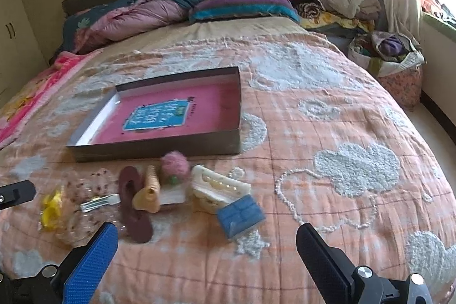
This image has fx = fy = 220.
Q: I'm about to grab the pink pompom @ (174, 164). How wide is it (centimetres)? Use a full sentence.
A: To grasp the pink pompom @ (174, 164), the gripper must open about 3.6 cm.
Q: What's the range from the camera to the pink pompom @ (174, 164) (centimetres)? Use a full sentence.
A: The camera is separated from the pink pompom @ (174, 164) by 27.2 cm.
